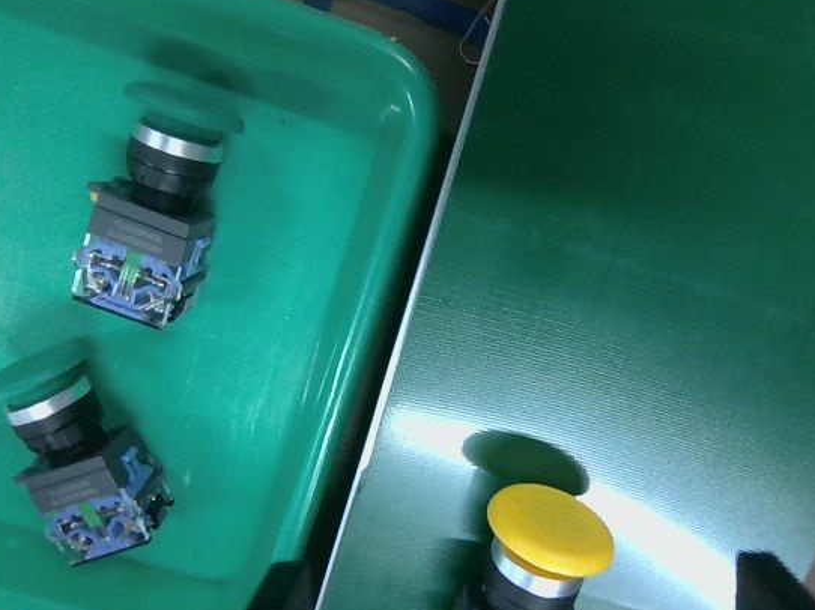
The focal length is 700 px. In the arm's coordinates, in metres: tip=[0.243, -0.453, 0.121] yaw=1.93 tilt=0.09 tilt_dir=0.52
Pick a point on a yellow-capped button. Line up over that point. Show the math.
Yellow-capped button: at (542, 523)
Going straight down, the gripper lands at: (501, 467)
Offset right in the picture ≈ 0.011 m
Offset up in the picture ≈ -0.011 m
Picture right, in the arm's axes = (cos(yaw), sin(yaw)) = (cos(1.93), sin(1.93)) = (-0.352, 0.936)
Picture up, in the arm's axes = (-sin(yaw), cos(yaw)) = (-0.936, -0.352)
Move = offset right · picture right + offset up · picture up = 0.011 · (-0.352, 0.936) + (-0.011) · (-0.936, -0.352) = (0.006, 0.014) m
Goal = tip + move = (0.243, -0.453) + (0.006, 0.014) = (0.249, -0.439) m
Length of the move = √(0.006² + 0.014²) = 0.015 m
Already lined up (within 0.02 m)? 0.015 < 0.02, so yes
